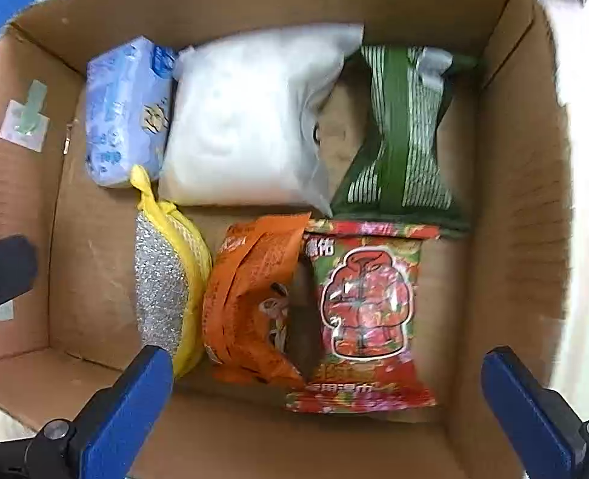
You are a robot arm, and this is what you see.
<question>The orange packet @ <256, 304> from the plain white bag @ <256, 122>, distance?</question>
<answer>Best guess: 9.1 cm.</answer>
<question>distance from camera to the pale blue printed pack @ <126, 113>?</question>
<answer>20.5 cm or so.</answer>
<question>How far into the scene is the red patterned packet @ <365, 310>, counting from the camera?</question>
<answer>18.5 cm or so.</answer>
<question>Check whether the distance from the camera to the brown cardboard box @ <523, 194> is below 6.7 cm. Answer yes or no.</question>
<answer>No.</answer>
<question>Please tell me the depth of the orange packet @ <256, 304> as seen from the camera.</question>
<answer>Around 18.6 cm.</answer>
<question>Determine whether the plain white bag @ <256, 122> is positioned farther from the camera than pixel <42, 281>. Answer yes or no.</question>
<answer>No.</answer>
